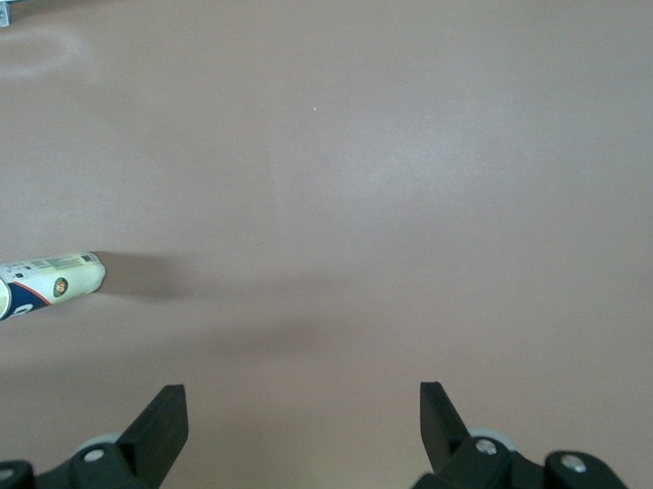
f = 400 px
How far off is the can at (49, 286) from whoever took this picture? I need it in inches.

21.8

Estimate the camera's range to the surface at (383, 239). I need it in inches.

25.8

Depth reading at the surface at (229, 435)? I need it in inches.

27.7

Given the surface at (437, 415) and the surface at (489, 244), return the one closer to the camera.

surface at (437, 415)

